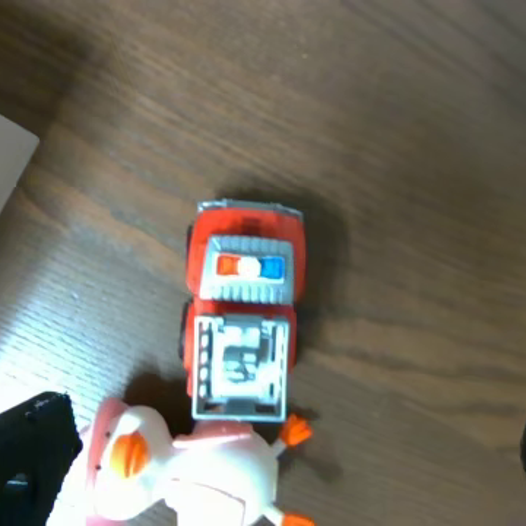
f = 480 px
Along the tool's pointing axis, how far past the tip is the red toy car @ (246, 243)? Report lengths in inches. Round it. Just the number.
Answer:
5
Which way is the red toy car from the gripper, left or right?
Answer:
left
